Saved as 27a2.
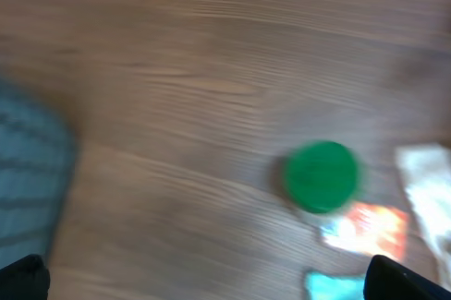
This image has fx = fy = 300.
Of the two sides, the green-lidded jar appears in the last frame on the right.
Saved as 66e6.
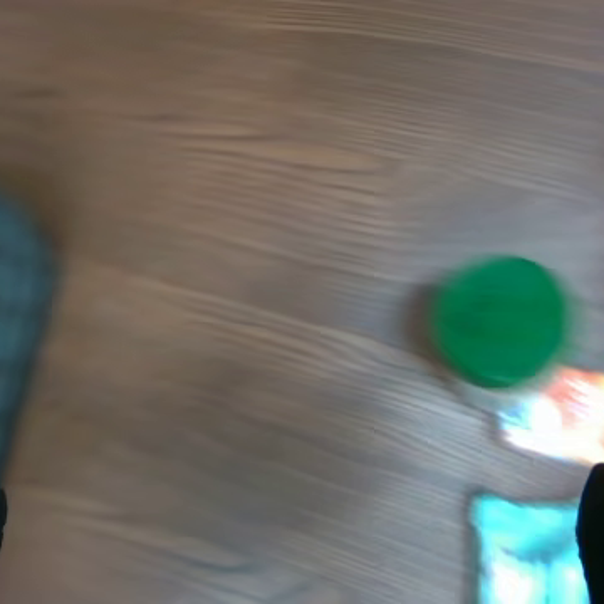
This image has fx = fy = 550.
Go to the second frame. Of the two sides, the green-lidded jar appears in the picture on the right.
